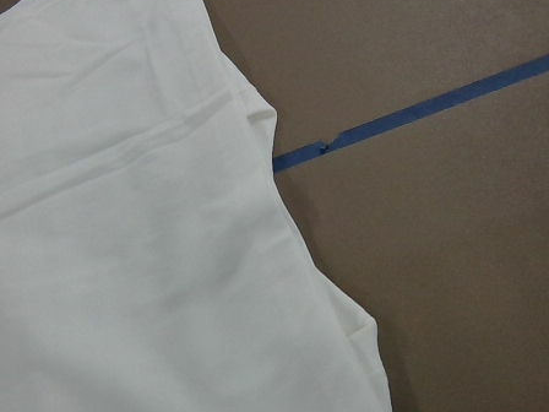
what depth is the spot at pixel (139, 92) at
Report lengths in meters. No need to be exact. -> Approx. 0.40 meters
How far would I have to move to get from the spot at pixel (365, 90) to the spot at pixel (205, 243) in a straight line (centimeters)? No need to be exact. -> Approx. 13 centimeters
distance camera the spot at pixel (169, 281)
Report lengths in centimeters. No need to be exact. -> Approx. 33 centimeters
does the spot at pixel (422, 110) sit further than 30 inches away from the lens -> Nope
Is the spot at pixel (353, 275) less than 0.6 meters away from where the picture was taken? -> Yep
